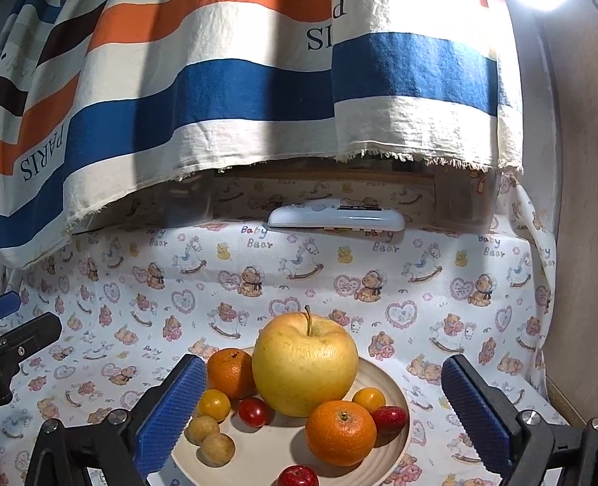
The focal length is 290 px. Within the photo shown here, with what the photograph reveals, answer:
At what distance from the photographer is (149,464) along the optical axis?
5.2 centimetres

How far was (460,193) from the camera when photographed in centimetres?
28.4

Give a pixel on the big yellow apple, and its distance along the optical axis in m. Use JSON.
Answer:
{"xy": [303, 362], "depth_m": 0.190}

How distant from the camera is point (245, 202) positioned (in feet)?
1.345

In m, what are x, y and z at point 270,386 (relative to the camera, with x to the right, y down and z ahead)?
(-0.023, 0.106, 0.191)

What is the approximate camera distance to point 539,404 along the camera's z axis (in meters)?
0.187

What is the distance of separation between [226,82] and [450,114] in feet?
0.662

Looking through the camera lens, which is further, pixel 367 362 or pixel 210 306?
pixel 210 306

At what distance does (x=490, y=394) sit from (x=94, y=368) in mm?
379

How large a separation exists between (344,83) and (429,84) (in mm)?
76

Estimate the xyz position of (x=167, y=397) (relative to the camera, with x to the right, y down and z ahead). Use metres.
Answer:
(-0.043, 0.047, 0.072)

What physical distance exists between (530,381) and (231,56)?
0.498m

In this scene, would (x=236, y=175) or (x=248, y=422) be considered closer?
(x=248, y=422)

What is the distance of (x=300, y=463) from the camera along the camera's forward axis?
0.513ft

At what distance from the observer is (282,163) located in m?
0.441

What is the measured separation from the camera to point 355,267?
29.3 cm

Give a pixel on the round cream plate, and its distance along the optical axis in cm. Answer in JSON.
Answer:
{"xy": [387, 457], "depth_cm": 14.8}

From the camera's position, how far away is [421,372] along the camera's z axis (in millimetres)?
274

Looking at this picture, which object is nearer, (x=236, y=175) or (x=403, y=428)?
(x=403, y=428)
